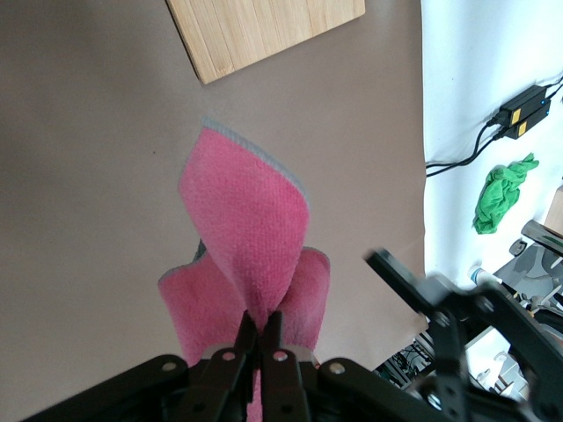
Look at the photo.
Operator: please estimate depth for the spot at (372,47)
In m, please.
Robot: 0.49m
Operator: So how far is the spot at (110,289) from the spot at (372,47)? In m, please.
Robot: 0.52m
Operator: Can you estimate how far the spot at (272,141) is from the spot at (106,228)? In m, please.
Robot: 0.25m
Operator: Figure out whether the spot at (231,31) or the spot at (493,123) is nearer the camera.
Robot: the spot at (231,31)
